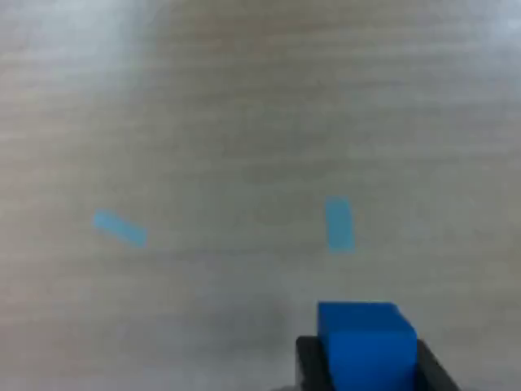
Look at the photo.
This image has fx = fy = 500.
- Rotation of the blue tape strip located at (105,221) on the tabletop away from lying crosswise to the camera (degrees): 28 deg
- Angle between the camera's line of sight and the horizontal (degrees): 75 deg
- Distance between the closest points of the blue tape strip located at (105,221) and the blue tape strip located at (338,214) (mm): 76 mm
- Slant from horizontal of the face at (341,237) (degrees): 0 deg
